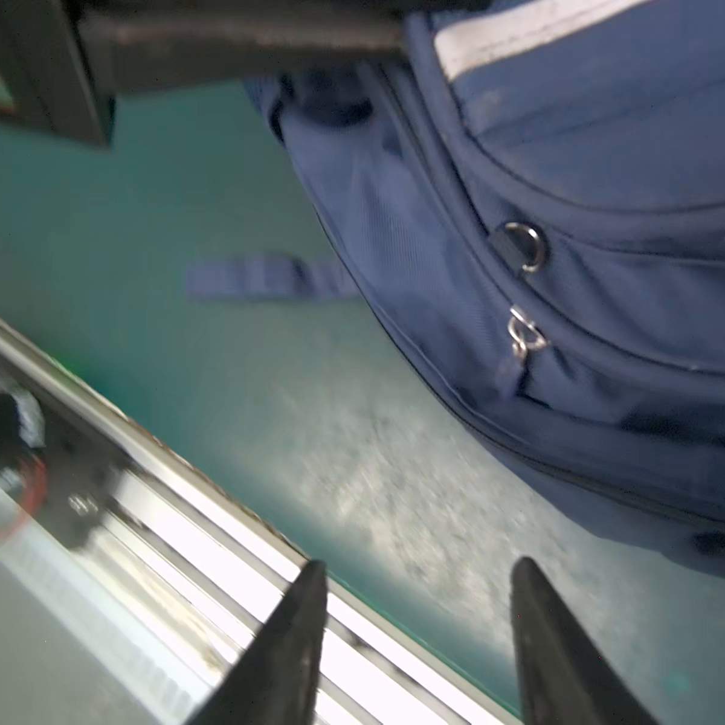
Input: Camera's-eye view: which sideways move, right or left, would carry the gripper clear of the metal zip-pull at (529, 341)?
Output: Left
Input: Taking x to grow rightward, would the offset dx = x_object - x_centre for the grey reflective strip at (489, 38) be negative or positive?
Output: Positive
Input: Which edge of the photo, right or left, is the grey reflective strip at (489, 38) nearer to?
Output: Right
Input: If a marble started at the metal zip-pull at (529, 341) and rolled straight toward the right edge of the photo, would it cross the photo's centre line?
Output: No
